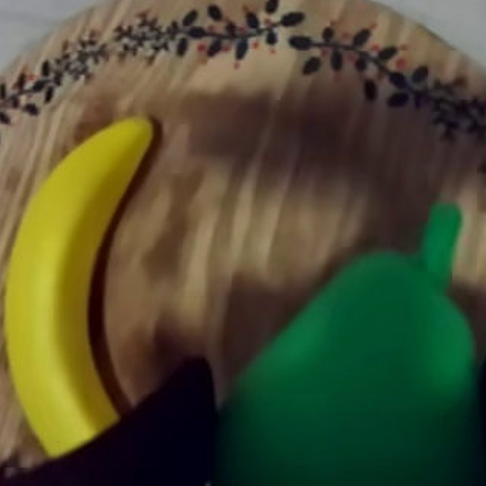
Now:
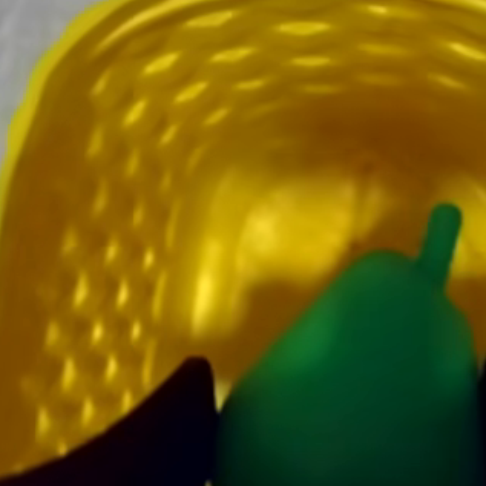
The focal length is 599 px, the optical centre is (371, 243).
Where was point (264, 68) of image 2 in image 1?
out of view
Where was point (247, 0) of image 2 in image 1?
out of view
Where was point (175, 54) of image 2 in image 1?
out of view
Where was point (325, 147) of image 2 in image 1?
out of view
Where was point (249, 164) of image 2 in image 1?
out of view
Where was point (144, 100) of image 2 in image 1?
out of view
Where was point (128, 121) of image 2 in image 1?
out of view
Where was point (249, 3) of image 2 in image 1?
out of view
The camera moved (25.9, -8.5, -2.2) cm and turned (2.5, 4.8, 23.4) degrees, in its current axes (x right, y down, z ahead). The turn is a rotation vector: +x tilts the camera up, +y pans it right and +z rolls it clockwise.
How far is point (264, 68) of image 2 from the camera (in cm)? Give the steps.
Match in image 1: out of view, so can't triangulate
Estimated depth ≈ 19.2 cm
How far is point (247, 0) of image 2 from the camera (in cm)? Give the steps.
Match in image 1: out of view, so can't triangulate
Estimated depth ≈ 15.1 cm
